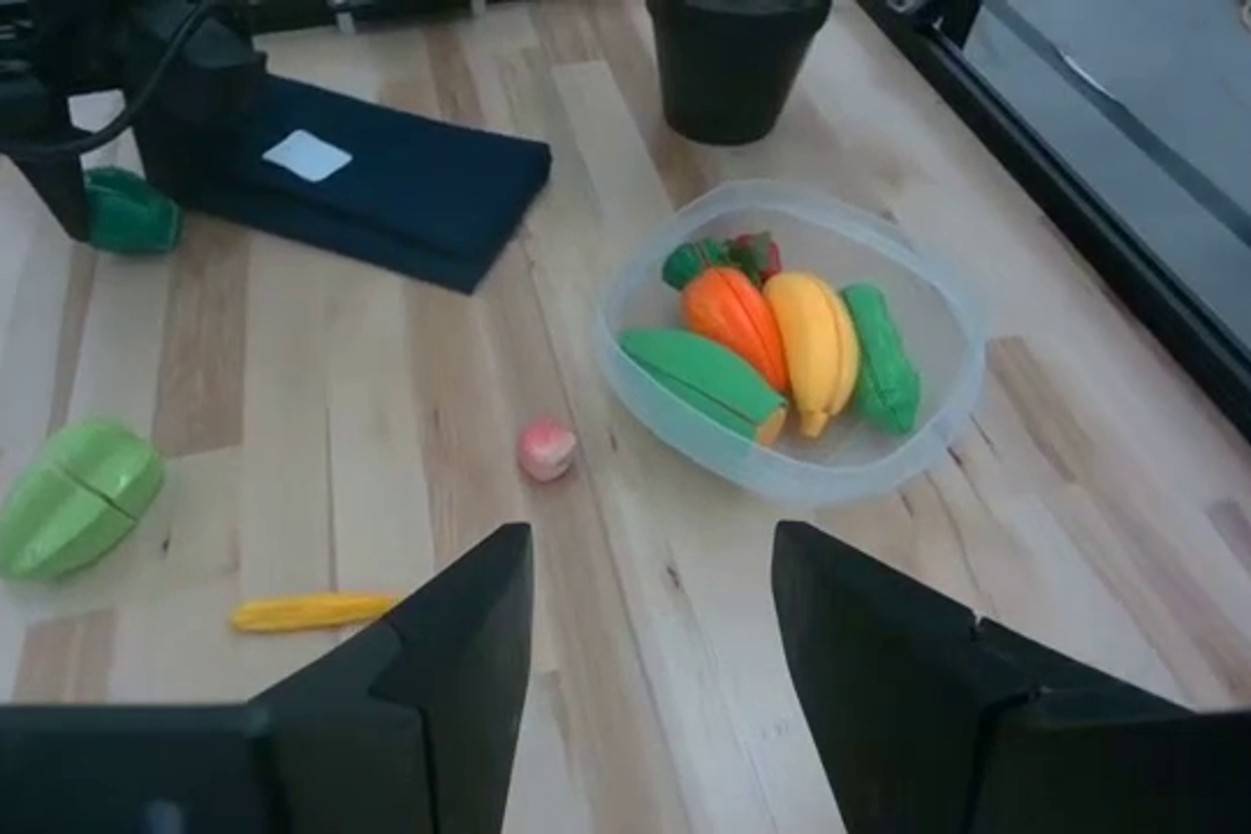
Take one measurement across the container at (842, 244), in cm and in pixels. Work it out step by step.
True size ≈ 17.3 cm
Edges: (644, 248), (949, 442)
Size in pixels = sqrt((949 - 644)^2 + (442 - 248)^2) = 361 px
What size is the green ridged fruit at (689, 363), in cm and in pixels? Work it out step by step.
True size ≈ 8.1 cm
Edges: (639, 329), (782, 427)
Size in pixels = sqrt((782 - 639)^2 + (427 - 329)^2) = 173 px
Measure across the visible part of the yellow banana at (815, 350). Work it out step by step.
True size ≈ 3.5 cm
Edges: (786, 358), (856, 340)
Size in pixels = sqrt((856 - 786)^2 + (358 - 340)^2) = 72 px
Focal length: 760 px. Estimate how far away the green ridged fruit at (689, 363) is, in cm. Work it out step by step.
Distance from the camera = focal length * true size / size in pixels = 760 * 8.1 / 173 = 35.6 cm
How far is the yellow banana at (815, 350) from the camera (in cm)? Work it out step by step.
Distance from the camera = focal length * true size / size in pixels = 760 * 3.5 / 72 = 36.9 cm
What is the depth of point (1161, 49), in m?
2.265
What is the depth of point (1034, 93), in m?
2.149
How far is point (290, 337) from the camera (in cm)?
41.8
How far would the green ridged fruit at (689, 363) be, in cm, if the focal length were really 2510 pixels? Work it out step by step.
Distance from the camera = focal length * true size / size in pixels = 2510 * 8.1 / 173 = 117.5 cm
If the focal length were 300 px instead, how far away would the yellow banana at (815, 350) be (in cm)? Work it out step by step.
Distance from the camera = focal length * true size / size in pixels = 300 * 3.5 / 72 = 14.6 cm
